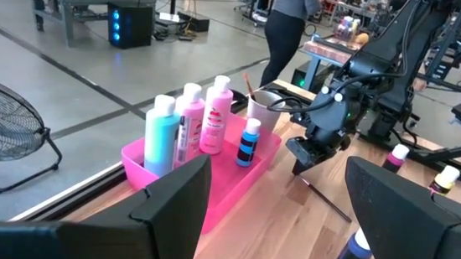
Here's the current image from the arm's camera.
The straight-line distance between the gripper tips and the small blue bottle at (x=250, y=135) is 0.414 m.
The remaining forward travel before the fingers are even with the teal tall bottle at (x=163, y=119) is 0.272 m.
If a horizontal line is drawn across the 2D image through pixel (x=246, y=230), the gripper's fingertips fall above it.
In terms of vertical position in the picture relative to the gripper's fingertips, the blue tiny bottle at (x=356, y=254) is further down.
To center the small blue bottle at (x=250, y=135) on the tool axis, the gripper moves 0.021 m to the left and 0.141 m down.
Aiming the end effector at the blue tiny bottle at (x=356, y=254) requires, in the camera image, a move down.
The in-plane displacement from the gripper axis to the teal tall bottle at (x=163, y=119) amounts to 0.143 m to the left and 0.070 m down.
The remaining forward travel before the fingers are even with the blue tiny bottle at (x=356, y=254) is 0.182 m.
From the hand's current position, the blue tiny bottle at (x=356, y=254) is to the right.
